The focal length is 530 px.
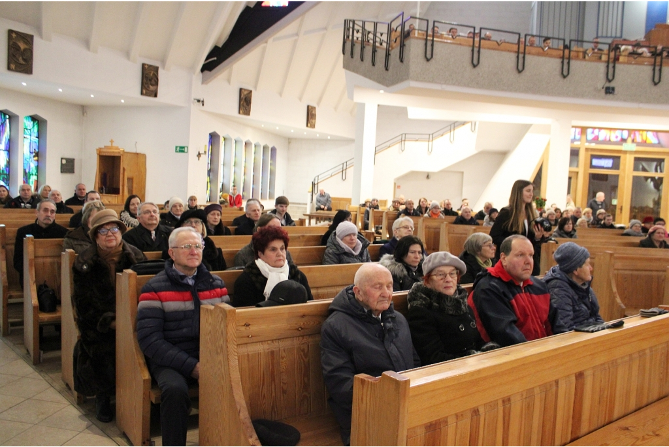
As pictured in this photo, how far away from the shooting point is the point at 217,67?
15266 millimetres

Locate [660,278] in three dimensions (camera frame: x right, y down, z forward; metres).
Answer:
(3.11, 0.53, 5.09)

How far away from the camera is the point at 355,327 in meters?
2.15

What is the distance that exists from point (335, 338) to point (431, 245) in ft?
20.3

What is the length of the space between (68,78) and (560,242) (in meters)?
11.2

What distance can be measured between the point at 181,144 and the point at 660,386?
1435 centimetres

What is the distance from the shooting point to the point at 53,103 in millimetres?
14094

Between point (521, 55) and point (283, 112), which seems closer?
point (521, 55)

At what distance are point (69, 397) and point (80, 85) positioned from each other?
11.0 metres

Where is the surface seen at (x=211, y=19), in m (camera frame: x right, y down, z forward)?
(-3.14, -5.19, 13.57)

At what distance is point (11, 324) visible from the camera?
16.0 feet

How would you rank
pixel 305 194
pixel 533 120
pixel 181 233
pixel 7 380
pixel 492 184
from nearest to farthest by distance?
pixel 181 233 → pixel 7 380 → pixel 533 120 → pixel 492 184 → pixel 305 194

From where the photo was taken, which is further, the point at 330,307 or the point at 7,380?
the point at 7,380

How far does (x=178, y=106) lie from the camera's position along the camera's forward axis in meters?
15.1

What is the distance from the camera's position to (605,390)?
2082 millimetres

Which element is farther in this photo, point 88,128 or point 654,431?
point 88,128

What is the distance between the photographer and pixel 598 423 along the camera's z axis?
2090 mm

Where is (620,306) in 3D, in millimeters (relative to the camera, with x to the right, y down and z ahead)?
(2457, 712, 4570)

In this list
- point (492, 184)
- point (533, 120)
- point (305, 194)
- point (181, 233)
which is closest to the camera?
point (181, 233)

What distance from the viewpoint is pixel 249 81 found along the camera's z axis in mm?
17406

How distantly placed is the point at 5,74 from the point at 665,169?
687 inches

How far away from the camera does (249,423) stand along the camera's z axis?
75.5 inches

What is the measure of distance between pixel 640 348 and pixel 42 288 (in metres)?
3.86
